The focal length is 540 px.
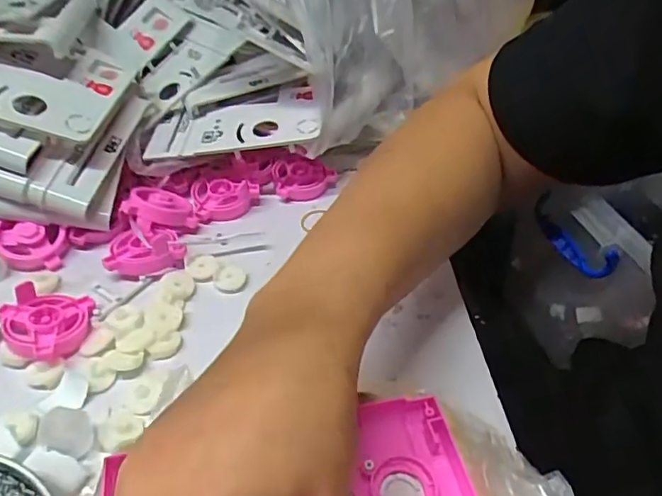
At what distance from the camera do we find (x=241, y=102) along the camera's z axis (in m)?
0.46

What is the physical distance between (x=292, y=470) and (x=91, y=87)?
0.35 meters

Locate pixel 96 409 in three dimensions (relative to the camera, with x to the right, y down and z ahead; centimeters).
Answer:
(-13.7, 9.4, 31.4)

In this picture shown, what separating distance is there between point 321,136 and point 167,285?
0.16 meters

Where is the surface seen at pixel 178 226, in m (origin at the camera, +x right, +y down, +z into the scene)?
(-0.118, -0.017, 0.417)

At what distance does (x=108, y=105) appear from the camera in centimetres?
40.5

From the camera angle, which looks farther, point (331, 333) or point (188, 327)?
point (188, 327)

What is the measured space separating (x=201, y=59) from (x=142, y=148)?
0.10 meters

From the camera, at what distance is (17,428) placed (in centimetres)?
29.6

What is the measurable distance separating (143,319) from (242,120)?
18.3cm

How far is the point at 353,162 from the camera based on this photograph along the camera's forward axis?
0.51 meters

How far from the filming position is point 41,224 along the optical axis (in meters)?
0.40

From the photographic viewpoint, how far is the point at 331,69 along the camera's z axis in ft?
1.41

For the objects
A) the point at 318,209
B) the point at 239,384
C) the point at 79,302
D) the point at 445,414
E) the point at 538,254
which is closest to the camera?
the point at 239,384

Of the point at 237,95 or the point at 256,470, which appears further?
the point at 237,95

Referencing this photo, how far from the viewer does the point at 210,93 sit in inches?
18.21

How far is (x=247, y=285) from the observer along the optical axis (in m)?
0.39

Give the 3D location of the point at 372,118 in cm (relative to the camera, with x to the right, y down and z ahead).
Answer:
(3.8, -11.8, 49.2)

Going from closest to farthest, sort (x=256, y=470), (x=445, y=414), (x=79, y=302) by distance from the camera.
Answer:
(x=256, y=470) → (x=445, y=414) → (x=79, y=302)

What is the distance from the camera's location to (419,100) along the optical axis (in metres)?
0.50

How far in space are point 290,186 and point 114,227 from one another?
5.68 inches

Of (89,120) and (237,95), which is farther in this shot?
(237,95)

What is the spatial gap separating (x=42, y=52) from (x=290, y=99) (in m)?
0.20
